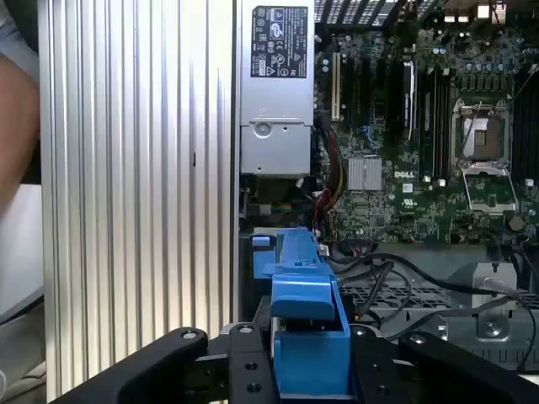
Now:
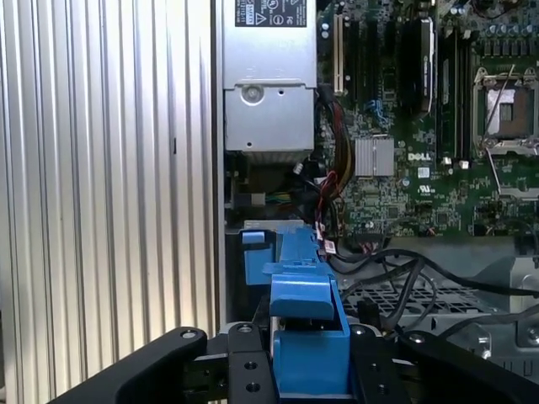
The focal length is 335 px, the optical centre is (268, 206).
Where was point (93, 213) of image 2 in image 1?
[123, 216]
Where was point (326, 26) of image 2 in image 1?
[326, 61]
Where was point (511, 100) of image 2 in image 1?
[485, 128]
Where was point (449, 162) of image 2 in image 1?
[428, 180]
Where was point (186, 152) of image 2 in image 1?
[204, 166]
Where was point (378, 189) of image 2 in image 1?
[368, 202]
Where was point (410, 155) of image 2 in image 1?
[396, 172]
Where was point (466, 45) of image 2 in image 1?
[446, 79]
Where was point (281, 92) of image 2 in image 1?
[285, 128]
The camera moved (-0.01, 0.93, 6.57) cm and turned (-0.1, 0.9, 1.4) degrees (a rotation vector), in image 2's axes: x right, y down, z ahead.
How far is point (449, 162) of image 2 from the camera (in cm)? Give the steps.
Same point in image 1: (428, 180)
Lens distortion: small
Without the rotation = (428, 180) rotated by (0.1, -0.9, -1.4) degrees = (421, 176)
Shift in x = 421 - 449 = -28 px
Pixels from centre = 421 - 268 = 153 px
Depth = (focal length * move right - pixels from centre * move ahead) / shift = (335 * (-0.01) - 153 * 6.57) / (-28) = (-3.35 - 1005.21) / (-28) = -1008.56 / (-28) = 36.0 cm
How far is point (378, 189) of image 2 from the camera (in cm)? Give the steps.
Same point in image 1: (368, 202)
Lens distortion: small
Without the rotation = (368, 202) rotated by (0.1, -0.9, -1.4) degrees = (362, 199)
Shift in x = 362 - 378 = -16 px
Pixels from centre = 362 - 268 = 94 px
Depth = (focal length * move right - pixels from centre * move ahead) / shift = (335 * (-0.01) - 94 * 6.57) / (-16) = (-3.35 - 617.58) / (-16) = -620.93 / (-16) = 38.8 cm
